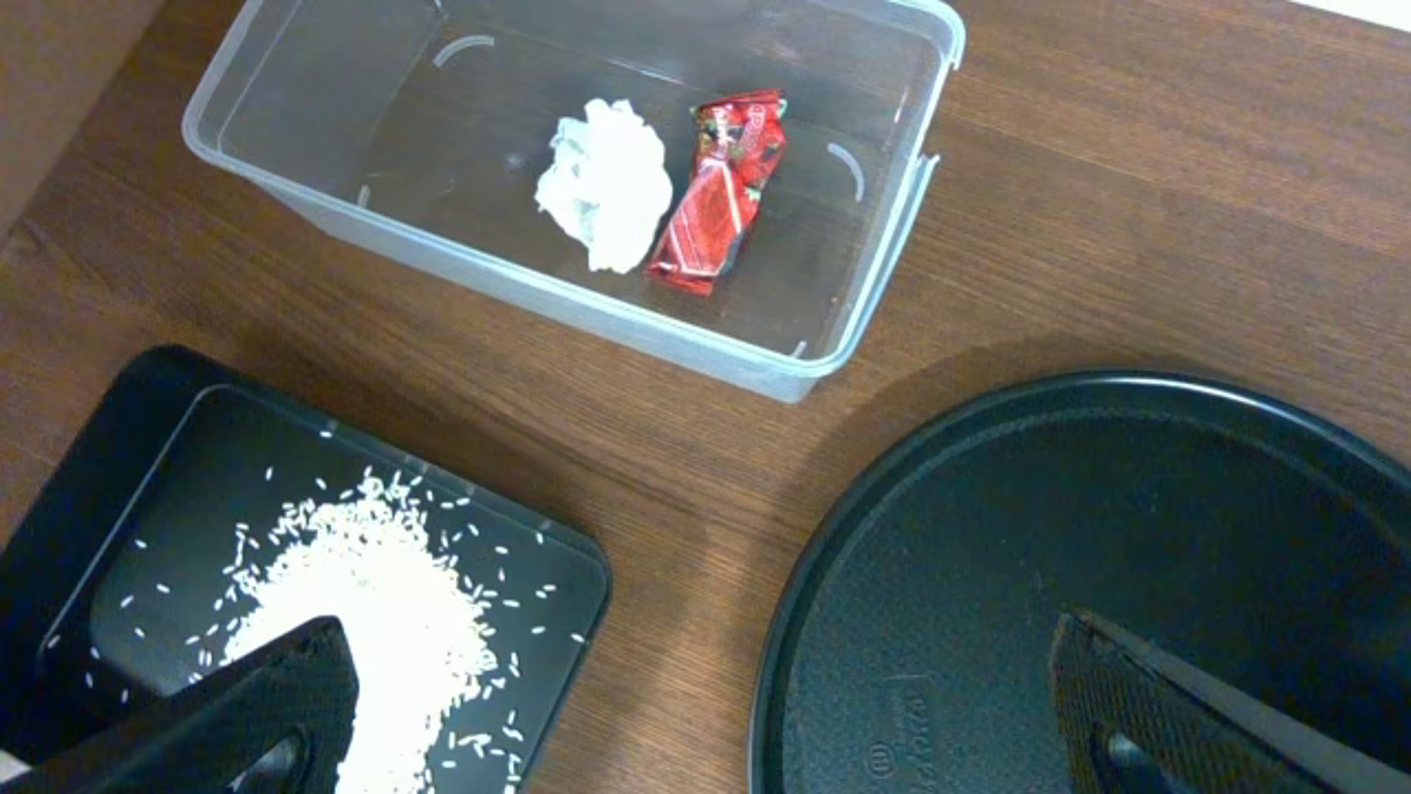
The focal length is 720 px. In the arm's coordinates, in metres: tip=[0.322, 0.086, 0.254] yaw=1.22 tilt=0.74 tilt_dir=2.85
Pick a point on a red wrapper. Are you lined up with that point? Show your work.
Red wrapper: pixel (741, 142)
Going straight down, the gripper lands at: (728, 618)
Error right in the picture ≈ 0.006 m
Error up in the picture ≈ 0.243 m
Picture right, in the arm's axes = (cos(yaw), sin(yaw)) = (cos(1.22), sin(1.22)) = (0.344, 0.939)
Picture up, in the arm's axes = (-sin(yaw), cos(yaw)) = (-0.939, 0.344)
Move = error right · picture right + error up · picture up = 0.006 · (0.344, 0.939) + 0.243 · (-0.939, 0.344) = (-0.226, 0.089) m
New position = tip + move = (0.322, 0.086) + (-0.226, 0.089) = (0.096, 0.175) m
Distance to move = √((-0.226)² + 0.089²) = 0.243 m
Lined up (within 0.02 m)? 0.243 ≥ 0.02, so no
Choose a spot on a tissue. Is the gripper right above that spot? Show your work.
Tissue: pixel (605, 184)
Going straight down, the gripper lands at: (728, 618)
Error right in the picture ≈ -0.064 m
Error up in the picture ≈ 0.214 m
Picture right, in the arm's axes = (cos(yaw), sin(yaw)) = (cos(1.22), sin(1.22)) = (0.344, 0.939)
Picture up, in the arm's axes = (-sin(yaw), cos(yaw)) = (-0.939, 0.344)
Move = error right · picture right + error up · picture up = -0.064 · (0.344, 0.939) + 0.214 · (-0.939, 0.344) = (-0.223, 0.014) m
New position = tip + move = (0.322, 0.086) + (-0.223, 0.014) = (0.099, 0.100) m
Distance to move = √((-0.223)² + 0.014²) = 0.223 m
Lined up (within 0.02 m)? 0.223 ≥ 0.02, so no
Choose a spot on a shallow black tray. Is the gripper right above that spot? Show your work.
Shallow black tray: pixel (1154, 499)
Going straight down, the gripper lands at: (728, 618)
Error right in the picture ≈ 0.211 m
Error up in the picture ≈ 0.059 m
Picture right, in the arm's axes = (cos(yaw), sin(yaw)) = (cos(1.22), sin(1.22)) = (0.344, 0.939)
Picture up, in the arm's axes = (-sin(yaw), cos(yaw)) = (-0.939, 0.344)
Move = error right · picture right + error up · picture up = 0.211 · (0.344, 0.939) + 0.059 · (-0.939, 0.344) = (0.017, 0.218) m
New position = tip + move = (0.322, 0.086) + (0.017, 0.218) = (0.339, 0.304) m
Distance to move = √(0.017² + 0.218²) = 0.219 m
Lined up (within 0.02 m)? 0.219 ≥ 0.02, so no
